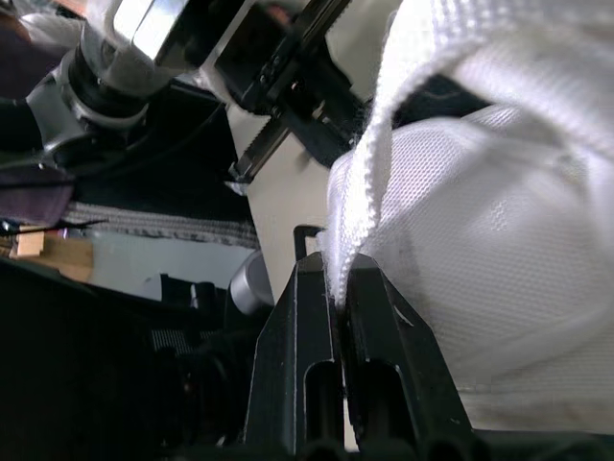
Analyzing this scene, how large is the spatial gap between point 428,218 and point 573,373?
1.95 inches

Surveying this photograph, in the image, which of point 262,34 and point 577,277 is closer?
point 577,277

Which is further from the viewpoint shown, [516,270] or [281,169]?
[281,169]

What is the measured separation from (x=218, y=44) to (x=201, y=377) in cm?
26.0

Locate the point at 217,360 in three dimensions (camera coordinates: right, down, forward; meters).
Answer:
(-0.082, 0.116, 0.337)

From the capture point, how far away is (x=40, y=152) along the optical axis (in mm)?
292

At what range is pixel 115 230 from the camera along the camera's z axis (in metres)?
0.778

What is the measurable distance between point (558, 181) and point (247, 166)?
149mm

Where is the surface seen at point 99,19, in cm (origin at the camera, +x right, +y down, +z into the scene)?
(-7.3, -7.5, 12.7)

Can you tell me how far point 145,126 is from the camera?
0.316 metres

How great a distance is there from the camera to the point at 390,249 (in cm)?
11.0

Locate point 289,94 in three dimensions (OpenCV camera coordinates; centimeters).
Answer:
(-0.8, -6.0, 16.0)

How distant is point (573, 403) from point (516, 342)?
18mm

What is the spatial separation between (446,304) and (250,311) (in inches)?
13.89

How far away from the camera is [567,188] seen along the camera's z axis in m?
0.089

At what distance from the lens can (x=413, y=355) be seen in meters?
0.062

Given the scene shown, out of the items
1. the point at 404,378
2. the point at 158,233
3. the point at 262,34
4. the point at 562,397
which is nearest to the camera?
the point at 404,378

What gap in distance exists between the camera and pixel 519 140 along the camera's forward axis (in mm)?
100

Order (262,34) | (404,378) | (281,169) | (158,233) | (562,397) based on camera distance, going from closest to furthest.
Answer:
(404,378) → (562,397) → (262,34) → (281,169) → (158,233)

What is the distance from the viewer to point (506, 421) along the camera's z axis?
0.273 ft

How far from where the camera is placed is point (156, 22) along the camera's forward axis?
0.125 metres

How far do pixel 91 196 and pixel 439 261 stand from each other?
75.5cm

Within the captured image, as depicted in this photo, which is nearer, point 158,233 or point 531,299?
point 531,299
